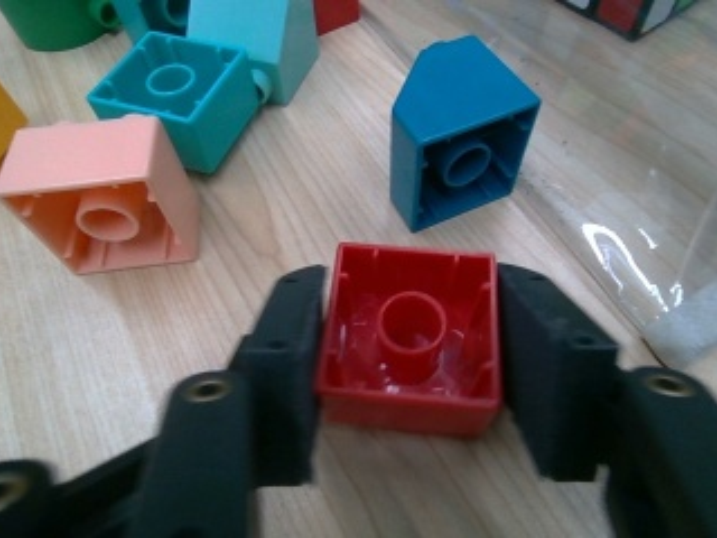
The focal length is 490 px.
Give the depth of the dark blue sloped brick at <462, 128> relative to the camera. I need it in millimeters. 104 mm.
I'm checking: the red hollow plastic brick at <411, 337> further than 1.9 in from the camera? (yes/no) Yes.
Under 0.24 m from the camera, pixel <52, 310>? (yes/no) Yes.
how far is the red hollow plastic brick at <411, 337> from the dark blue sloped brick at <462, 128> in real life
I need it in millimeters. 46 mm.
